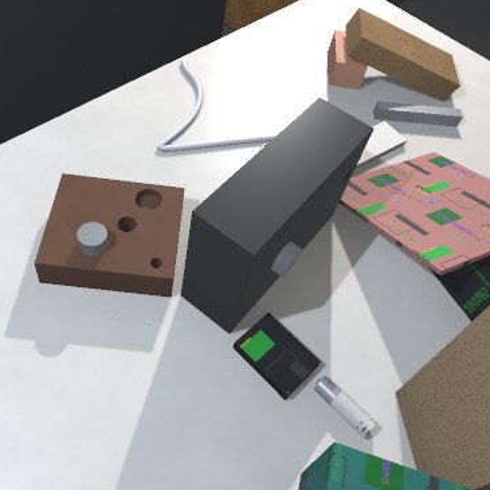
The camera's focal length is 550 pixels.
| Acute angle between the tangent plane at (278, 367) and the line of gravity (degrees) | 90 |
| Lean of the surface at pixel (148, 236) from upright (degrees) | 90 |
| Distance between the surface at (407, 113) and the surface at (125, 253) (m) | 0.38 |
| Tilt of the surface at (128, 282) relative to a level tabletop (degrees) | 90 |
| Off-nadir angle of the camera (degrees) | 36 |
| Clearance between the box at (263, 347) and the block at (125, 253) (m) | 0.07 |
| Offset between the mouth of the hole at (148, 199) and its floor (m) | 0.01 |
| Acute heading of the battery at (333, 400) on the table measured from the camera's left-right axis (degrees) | 44 |
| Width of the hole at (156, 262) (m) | 0.01 |
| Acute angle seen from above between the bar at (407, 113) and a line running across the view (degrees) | 1 |
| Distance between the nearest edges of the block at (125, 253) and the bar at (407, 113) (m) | 0.27 |
